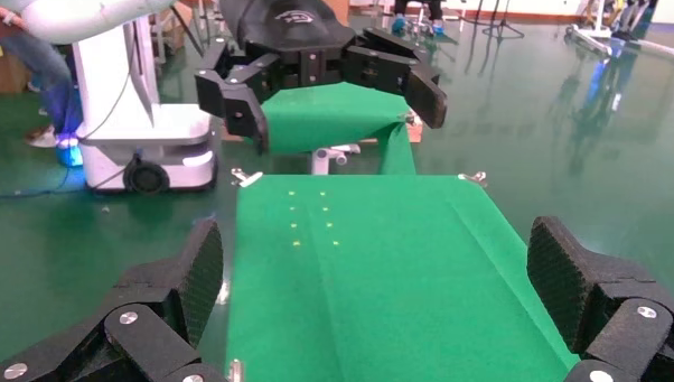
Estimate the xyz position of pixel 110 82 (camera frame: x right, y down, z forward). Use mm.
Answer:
(-911, -436, 1986)

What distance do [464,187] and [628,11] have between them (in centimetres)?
489.4

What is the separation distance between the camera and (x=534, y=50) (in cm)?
453.4

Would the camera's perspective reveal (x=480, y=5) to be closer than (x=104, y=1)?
No

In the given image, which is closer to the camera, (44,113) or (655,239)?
(655,239)

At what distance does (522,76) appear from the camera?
12.790 ft

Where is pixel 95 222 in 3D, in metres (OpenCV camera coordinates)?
(-0.971, 0.127, 1.976)

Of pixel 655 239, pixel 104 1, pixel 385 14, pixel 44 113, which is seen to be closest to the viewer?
pixel 104 1

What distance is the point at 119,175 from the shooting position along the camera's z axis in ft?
6.93

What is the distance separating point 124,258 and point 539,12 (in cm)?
515.9

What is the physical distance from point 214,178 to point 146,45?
63.2 centimetres

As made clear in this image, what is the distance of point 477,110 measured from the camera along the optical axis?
3283mm

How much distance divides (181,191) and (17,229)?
644 mm

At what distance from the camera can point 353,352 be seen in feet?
2.33

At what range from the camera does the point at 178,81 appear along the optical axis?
3584 millimetres

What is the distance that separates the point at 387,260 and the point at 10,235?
1.68 m

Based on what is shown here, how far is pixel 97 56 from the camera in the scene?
1.93 m

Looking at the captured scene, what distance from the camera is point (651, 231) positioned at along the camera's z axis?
2.11 metres

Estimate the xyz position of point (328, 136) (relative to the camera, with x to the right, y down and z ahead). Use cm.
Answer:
(-2.7, -18.0, 162.1)

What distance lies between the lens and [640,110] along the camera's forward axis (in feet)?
10.84

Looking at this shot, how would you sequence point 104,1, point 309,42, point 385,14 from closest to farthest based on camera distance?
point 309,42
point 104,1
point 385,14

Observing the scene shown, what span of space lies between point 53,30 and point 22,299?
4.484ft

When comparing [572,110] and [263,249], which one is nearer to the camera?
[263,249]
